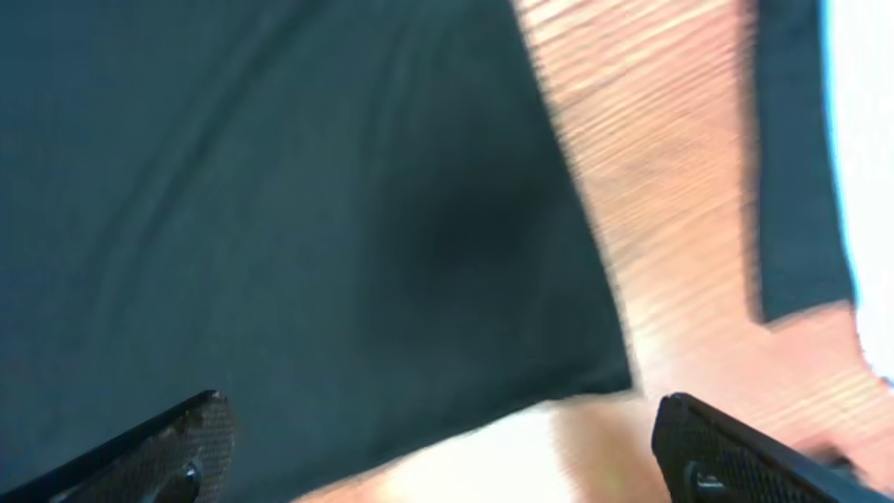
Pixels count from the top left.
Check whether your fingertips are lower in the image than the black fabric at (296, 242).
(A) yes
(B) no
A
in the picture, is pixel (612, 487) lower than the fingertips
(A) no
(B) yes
B
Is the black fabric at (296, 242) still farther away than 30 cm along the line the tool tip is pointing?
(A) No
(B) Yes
A
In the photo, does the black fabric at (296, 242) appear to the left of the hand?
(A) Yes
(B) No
A
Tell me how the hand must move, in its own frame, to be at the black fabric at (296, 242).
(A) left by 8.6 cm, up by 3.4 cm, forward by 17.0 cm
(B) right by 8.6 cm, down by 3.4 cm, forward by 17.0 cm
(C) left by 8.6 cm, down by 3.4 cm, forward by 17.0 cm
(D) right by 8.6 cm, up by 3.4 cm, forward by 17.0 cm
C
